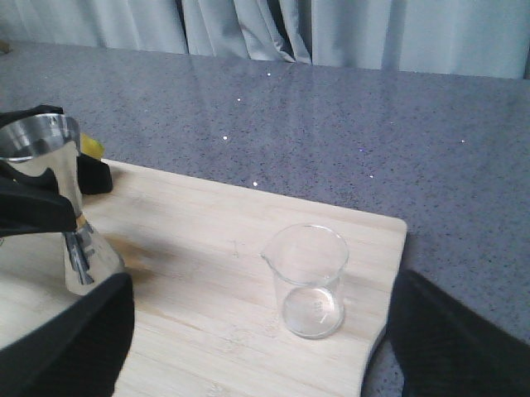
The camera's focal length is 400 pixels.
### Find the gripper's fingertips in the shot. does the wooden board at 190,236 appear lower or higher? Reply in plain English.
In the shot, the wooden board at 190,236 appears higher than the gripper's fingertips.

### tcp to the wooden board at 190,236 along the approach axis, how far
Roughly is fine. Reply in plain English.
The gripper's remaining advance to be level with the wooden board at 190,236 is 22 cm.

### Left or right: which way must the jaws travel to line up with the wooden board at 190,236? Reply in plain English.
Relative to my fingers, the wooden board at 190,236 is on my left.

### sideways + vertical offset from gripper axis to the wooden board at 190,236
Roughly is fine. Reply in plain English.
To line the gripper up with the wooden board at 190,236 in its own frame, it should move 7 cm left and 9 cm down.

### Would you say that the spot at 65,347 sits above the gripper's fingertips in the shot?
No.

